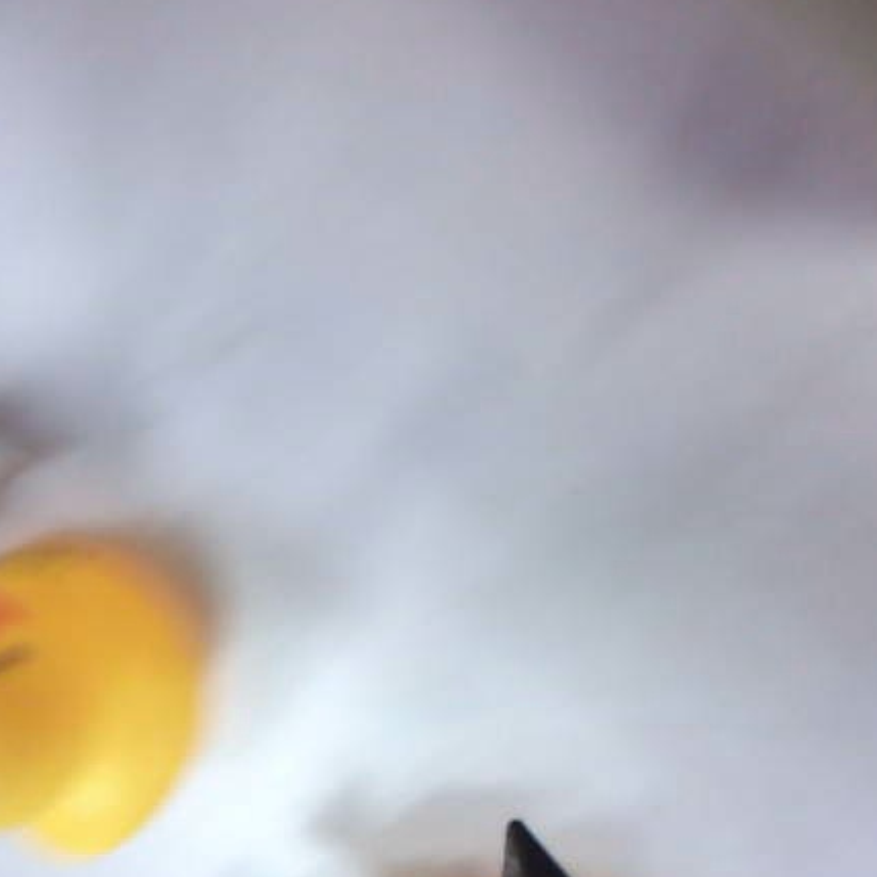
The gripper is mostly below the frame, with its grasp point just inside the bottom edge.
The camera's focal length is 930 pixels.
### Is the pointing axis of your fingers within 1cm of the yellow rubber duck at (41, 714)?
no

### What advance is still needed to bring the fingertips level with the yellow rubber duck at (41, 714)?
2.5cm

